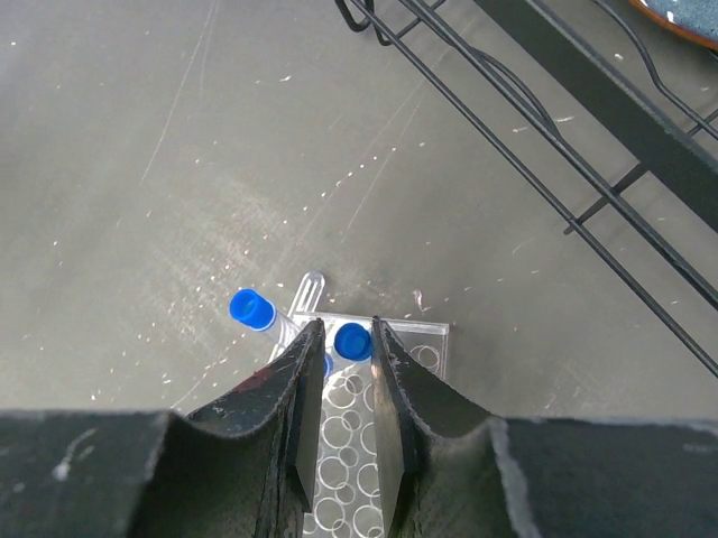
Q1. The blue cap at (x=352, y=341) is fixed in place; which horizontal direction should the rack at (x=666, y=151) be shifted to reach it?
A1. left

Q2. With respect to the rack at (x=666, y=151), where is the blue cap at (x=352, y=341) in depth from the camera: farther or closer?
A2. farther

